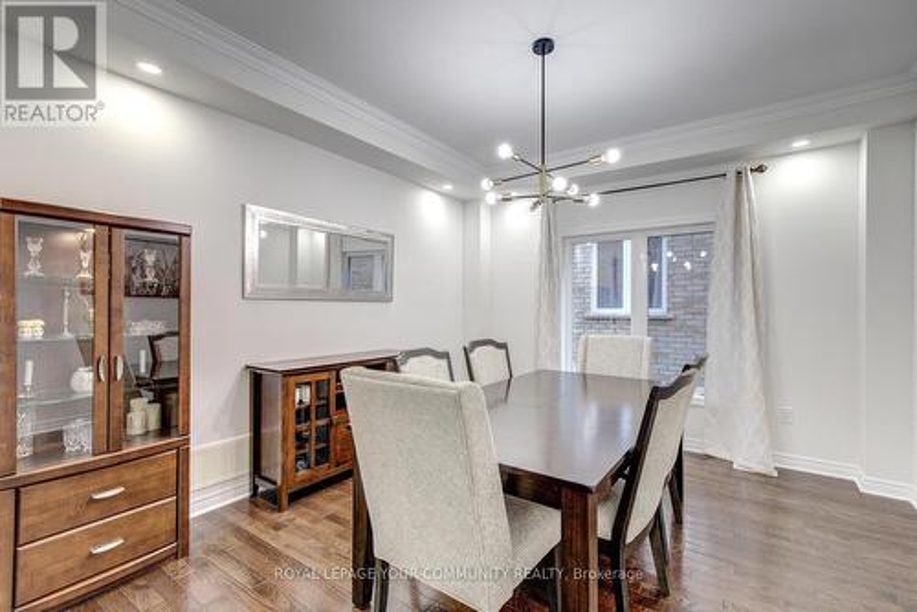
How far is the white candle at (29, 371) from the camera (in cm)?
175.5
